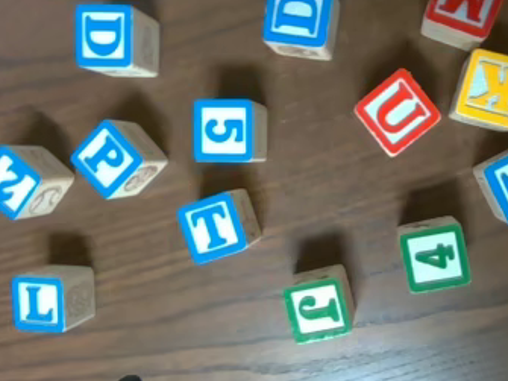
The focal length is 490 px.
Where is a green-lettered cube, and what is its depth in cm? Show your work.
Position in the image: (432, 237)
Opposite edges: (428, 221), (440, 288)
Size in the image = sqrt((440 - 428)^2 + (288 - 221)^2) = 68 px
Real size: about 3.3 cm
Depth = focal length * real size / size in the image = 490 * 3.3 / 68 = 23.8 cm
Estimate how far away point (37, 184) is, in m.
0.256
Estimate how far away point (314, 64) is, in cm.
26.1
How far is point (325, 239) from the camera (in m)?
0.272
